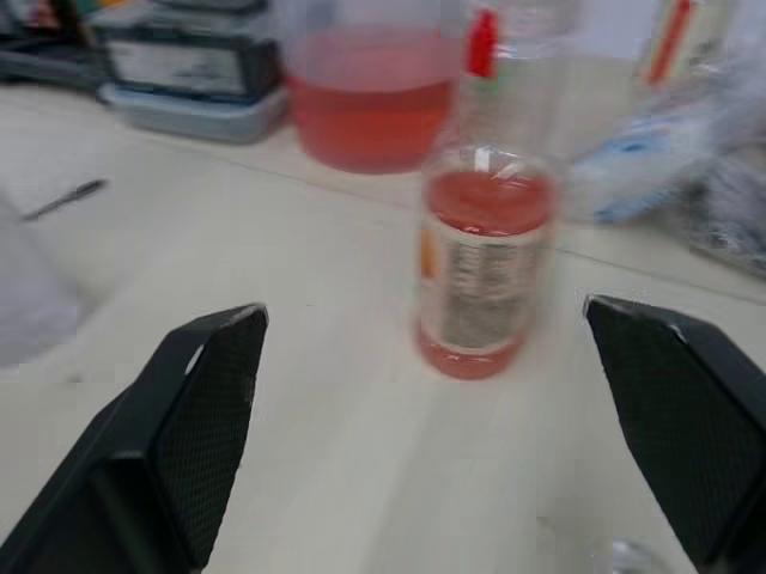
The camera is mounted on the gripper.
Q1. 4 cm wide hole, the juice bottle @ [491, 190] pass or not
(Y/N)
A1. N

